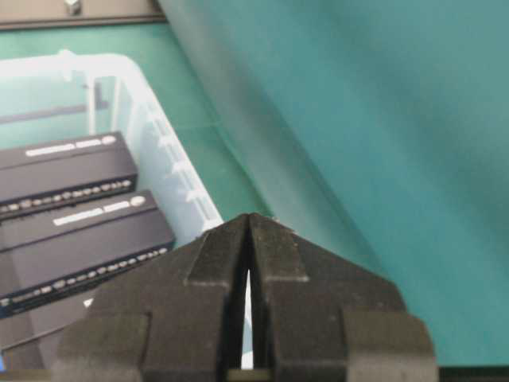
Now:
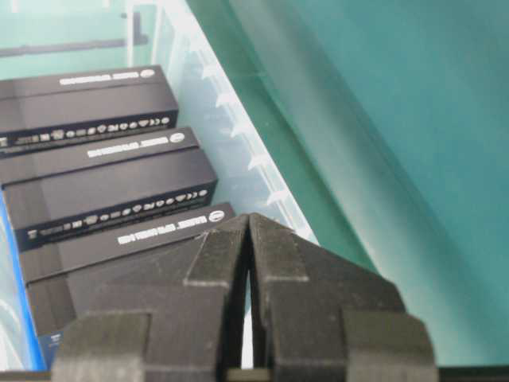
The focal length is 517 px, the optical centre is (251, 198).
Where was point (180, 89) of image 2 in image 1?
[139, 153]
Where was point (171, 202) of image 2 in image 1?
[133, 262]
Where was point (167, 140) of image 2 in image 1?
[128, 204]
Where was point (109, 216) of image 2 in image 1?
[76, 279]
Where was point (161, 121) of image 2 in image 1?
[122, 184]
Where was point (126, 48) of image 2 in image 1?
[87, 113]
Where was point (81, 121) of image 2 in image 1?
[47, 190]
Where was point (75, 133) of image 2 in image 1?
[41, 201]
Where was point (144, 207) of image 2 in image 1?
[108, 268]
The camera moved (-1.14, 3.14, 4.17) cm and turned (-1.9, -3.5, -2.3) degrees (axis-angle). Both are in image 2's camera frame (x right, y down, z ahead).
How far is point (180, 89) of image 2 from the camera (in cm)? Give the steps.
Match in image 1: (139, 153)
Lens distortion: small
With the camera's turn undone = (139, 153) rotated by (1.9, 3.5, 2.3) degrees = (174, 132)
Shift in y = 132 - 89 = 43 px
Pixels from centre = 132 - 198 = -66 px
Depth = (focal length * move down - pixels from centre * move ahead) / shift = (517 * 3.14 - (-66) * 4.17) / 43 = (1623.38 - (-275.22)) / 43 = 1898.6 / 43 = 44.2 cm
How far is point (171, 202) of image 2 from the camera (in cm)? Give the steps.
Match in image 1: (133, 262)
Lens distortion: small
With the camera's turn undone = (133, 262) rotated by (1.9, 3.5, 2.3) degrees = (164, 240)
Shift in y = 240 - 202 = 38 px
Pixels from centre = 240 - 198 = 42 px
Depth = (focal length * move down - pixels from centre * move ahead) / shift = (517 * 3.14 - 42 * 4.17) / 38 = (1623.38 - 175.14) / 38 = 1448.24 / 38 = 38.1 cm
